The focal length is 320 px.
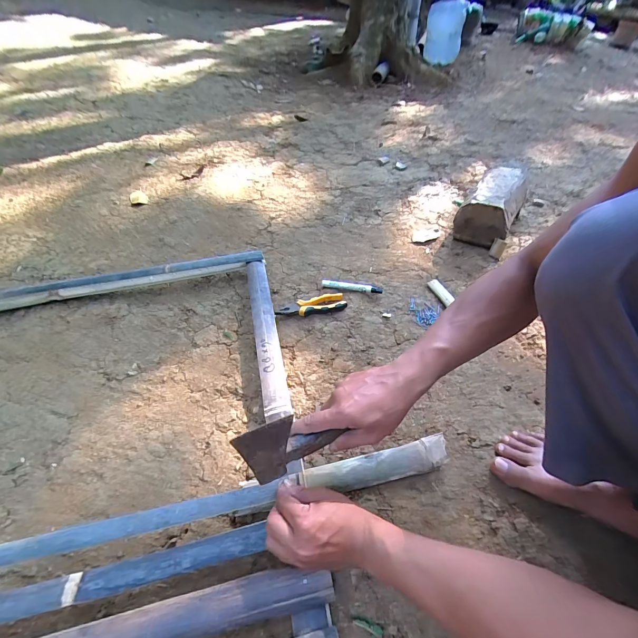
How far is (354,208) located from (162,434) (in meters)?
0.826

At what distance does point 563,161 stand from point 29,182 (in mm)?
2073

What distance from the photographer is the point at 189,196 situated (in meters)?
1.102

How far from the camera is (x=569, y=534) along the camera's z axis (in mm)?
419

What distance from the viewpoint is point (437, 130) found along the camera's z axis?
1456 mm

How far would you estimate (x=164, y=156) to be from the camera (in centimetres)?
134.1

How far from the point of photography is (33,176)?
3.980 feet

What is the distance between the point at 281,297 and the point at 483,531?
0.554 metres

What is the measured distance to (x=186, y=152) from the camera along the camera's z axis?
1.395 meters

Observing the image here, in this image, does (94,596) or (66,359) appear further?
(66,359)

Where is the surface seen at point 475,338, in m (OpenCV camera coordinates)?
(0.192, 0.024, 0.393)

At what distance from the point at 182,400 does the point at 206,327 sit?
168mm

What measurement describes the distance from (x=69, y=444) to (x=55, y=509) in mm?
97

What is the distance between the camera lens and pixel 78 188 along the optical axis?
3.783ft

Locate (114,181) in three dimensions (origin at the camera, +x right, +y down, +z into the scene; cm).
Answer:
(-75.6, -50.7, 118.3)

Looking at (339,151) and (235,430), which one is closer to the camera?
(235,430)

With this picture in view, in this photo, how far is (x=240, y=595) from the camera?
365 mm

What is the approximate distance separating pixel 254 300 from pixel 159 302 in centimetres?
24.7

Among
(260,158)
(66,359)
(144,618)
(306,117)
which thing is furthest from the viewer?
(306,117)

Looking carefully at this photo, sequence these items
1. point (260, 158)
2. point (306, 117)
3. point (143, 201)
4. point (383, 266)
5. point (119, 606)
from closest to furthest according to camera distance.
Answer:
point (119, 606)
point (383, 266)
point (143, 201)
point (260, 158)
point (306, 117)

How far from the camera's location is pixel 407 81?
2.155 meters

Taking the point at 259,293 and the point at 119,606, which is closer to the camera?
the point at 119,606

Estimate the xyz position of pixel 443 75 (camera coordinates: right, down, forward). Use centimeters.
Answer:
(86.9, -169.9, 223.4)
